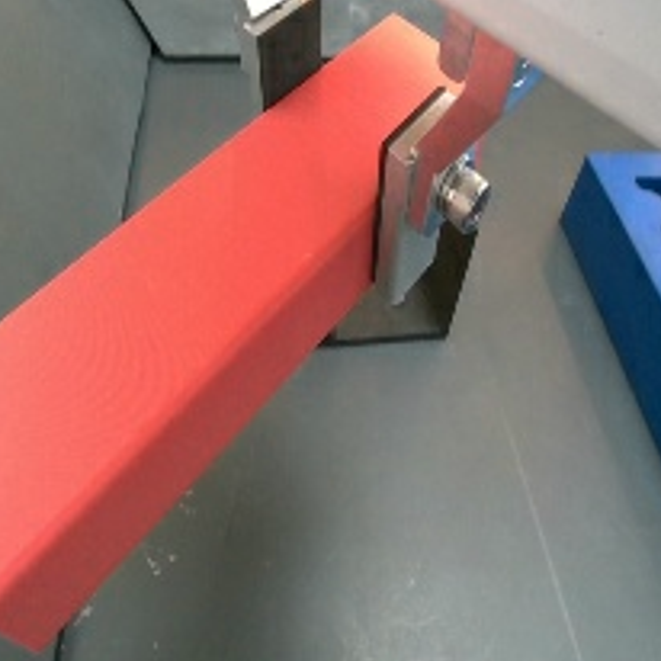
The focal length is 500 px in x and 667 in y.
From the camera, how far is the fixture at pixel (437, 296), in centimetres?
33.8 cm, roughly.
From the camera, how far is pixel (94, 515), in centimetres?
10.1 cm, roughly.
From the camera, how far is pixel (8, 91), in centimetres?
32.4 cm, roughly.
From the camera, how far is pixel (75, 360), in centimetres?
11.0 cm, roughly.
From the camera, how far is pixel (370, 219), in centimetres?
13.5 cm, roughly.
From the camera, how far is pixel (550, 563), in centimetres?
27.5 cm, roughly.
